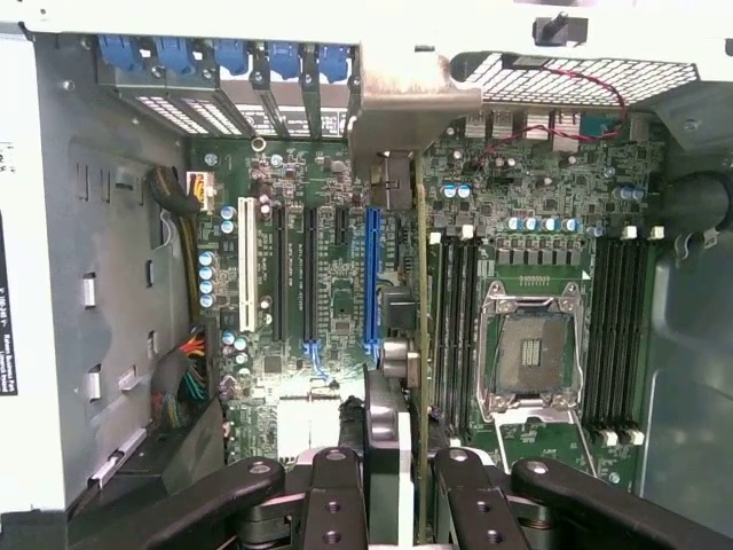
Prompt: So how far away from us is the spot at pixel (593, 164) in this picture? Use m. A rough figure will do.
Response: The camera is 0.31 meters from the spot at pixel (593, 164).

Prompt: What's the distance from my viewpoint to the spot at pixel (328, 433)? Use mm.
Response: Around 313 millimeters.

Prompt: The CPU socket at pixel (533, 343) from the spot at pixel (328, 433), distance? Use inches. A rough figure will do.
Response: 6 inches

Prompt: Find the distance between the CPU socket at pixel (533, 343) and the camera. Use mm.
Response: It's about 322 millimeters away.

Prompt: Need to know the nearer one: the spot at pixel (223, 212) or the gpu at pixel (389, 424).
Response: The closer one is the gpu at pixel (389, 424).

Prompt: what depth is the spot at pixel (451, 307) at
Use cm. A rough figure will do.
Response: Maybe 31 centimeters.

